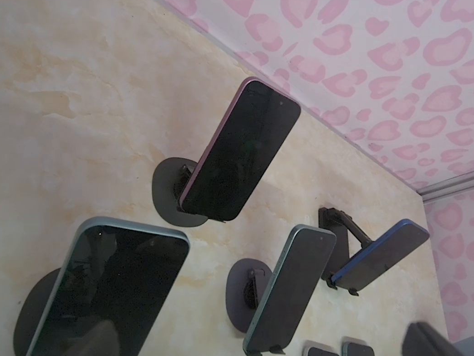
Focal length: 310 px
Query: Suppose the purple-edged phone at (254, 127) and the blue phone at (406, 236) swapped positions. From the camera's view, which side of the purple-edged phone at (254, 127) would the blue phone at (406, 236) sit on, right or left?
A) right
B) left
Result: B
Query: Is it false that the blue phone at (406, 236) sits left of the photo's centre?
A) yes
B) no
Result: A
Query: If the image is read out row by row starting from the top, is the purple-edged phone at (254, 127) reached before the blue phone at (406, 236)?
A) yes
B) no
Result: A
